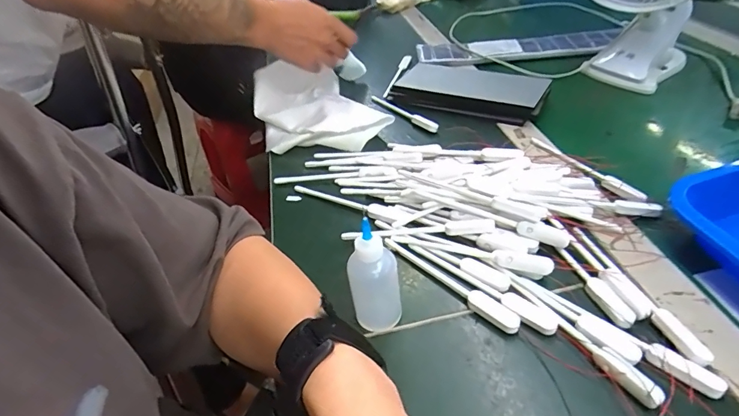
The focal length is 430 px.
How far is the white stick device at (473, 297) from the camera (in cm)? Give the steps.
Edges: (384, 239), (518, 329)
True size ≈ 14.0 cm
Size in the image = √((518 − 384)² + (329 − 239)²) = 161 px
Distance from the camera = focal length × true size ÷ size in the image = 430 × 14.0 ÷ 161 = 37.4 cm
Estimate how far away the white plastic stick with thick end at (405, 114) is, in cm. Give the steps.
Edges: (371, 96), (437, 130)
True size ≈ 10.5 cm
Size in the image = √((437 − 371)² + (130 − 96)²) = 74 px
Distance from the camera = focal length × true size ÷ size in the image = 430 × 10.5 ÷ 74 = 61.0 cm
